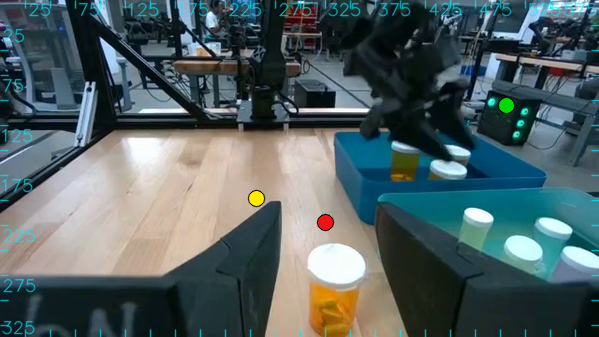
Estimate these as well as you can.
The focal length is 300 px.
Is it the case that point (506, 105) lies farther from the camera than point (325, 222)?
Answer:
Yes.
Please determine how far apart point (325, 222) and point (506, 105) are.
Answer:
About 281.6 cm.
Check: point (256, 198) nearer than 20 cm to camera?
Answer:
No.
